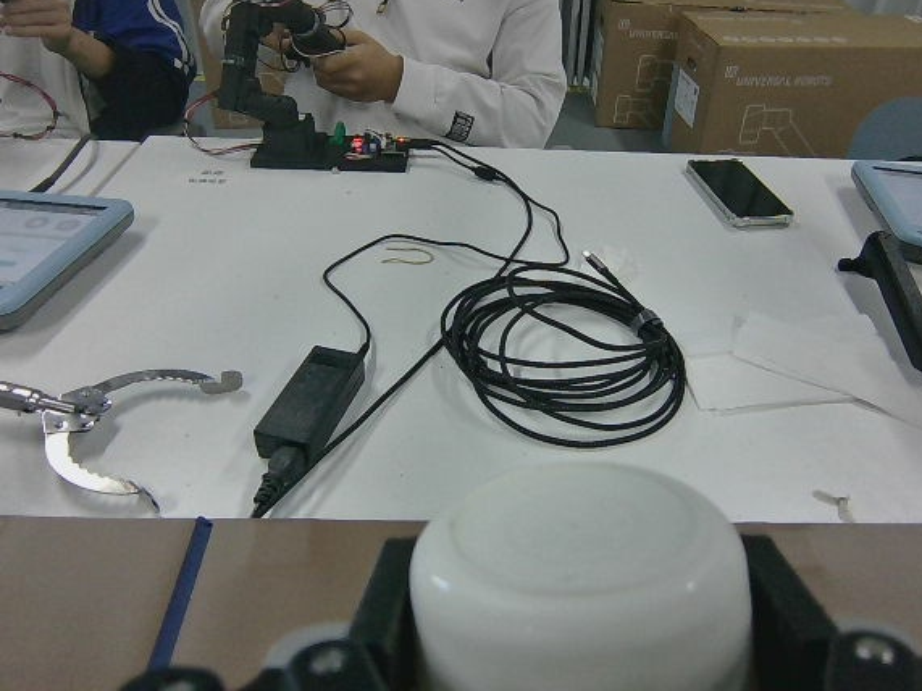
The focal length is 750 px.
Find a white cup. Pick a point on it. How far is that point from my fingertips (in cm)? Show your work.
Where the fingertips would meet: pixel (576, 580), depth ≈ 16.0 cm
White cup: pixel (575, 577), depth ≈ 11.5 cm
Forward = object depth − fingertip depth = 11.5 − 16.0 = -4.5 cm
Right of the fingertips ≈ -0.3 cm
Down from the fingertips ≈ -1.7 cm
Distance = √(forward² + right² + down²) = √((-4.5)² + (-0.3)² + (-1.7)²) = 4.8 cm
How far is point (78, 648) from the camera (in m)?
0.372
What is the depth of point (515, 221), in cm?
87.5
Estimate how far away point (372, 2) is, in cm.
120.3
